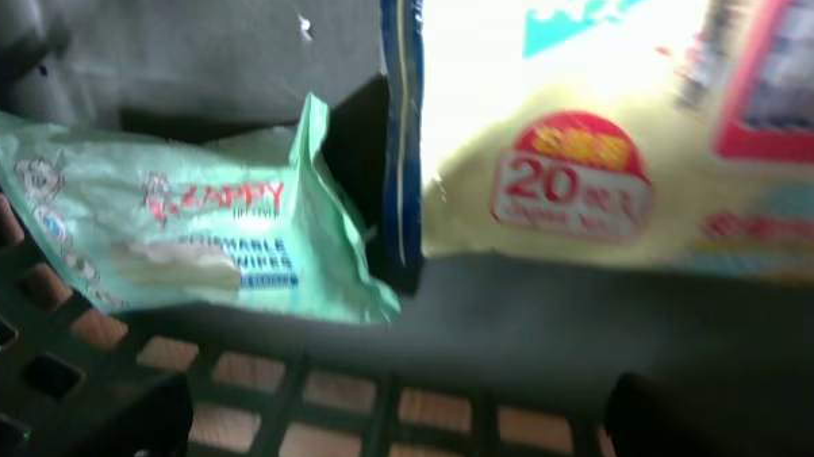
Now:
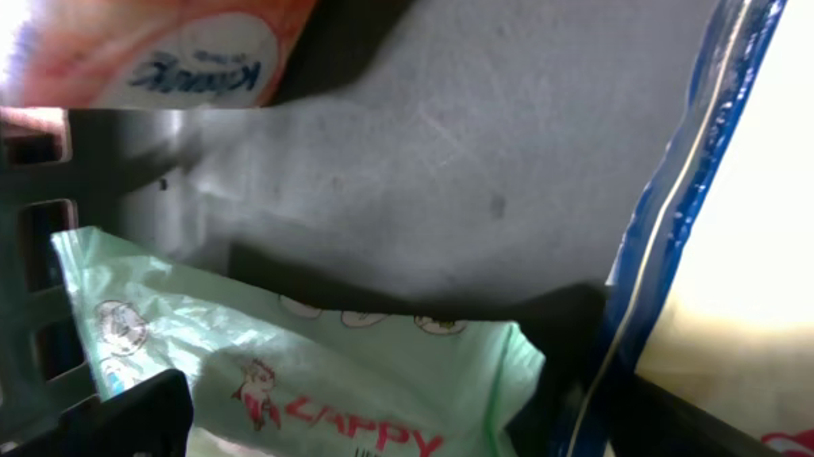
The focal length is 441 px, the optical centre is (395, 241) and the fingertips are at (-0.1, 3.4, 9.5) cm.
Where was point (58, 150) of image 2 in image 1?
out of view
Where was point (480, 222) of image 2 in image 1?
[298, 46]
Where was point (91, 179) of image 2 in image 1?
out of view
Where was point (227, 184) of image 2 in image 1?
[100, 59]
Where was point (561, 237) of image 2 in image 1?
[355, 44]
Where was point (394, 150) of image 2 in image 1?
[223, 1]
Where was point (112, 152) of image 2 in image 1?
out of view
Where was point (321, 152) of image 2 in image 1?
[168, 14]
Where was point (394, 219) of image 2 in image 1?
[238, 58]
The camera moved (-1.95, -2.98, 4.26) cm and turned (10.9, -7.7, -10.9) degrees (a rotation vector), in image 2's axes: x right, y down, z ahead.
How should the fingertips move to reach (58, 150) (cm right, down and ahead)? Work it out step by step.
Match in image 1: out of view, so can't triangulate
Depth by eye ≈ 11.2 cm
Right of the camera = (x - centre x) × depth / focal length = (58 - 395) × 11.2 / 441 = -8.6 cm
Down from the camera = (y - centre y) × depth / focal length = (150 - 241) × 11.2 / 441 = -2.3 cm
Offset = (right, down, depth) - fingertips = (-8.6, -2.3, 11.2) - (-0.1, 3.4, 9.5) = (-8.5, -5.7, 1.7) cm
Between the fingers? no
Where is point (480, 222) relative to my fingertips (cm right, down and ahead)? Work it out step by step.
Match in image 1: (298, 46)
Lens distortion: small
With the camera's turn undone = (298, 46) rotated by (-10.9, 7.7, 10.9) degrees = (390, 133)
Shift in x = 390 - 480 = -90 px
Pixels from centre = 390 - 395 = -5 px
Depth = (focal length × move right - pixels from centre × move ahead) / shift = (441 × (-1.95) - (-5) × 4.26) / (-90) = (-859.95 - (-21.3)) / (-90) = -838.65 / (-90) = 9.3 cm
Right of the camera = (x - centre x) × depth / focal length = (480 - 395) × 9.3 / 441 = 1.8 cm
Down from the camera = (y - centre y) × depth / focal length = (222 - 241) × 9.3 / 441 = -0.4 cm
Offset = (right, down, depth) - fingertips = (1.8, -0.4, 9.3) - (-0.1, 3.4, 9.5) = (1.9, -3.8, -0.2) cm
Between the fingers? no
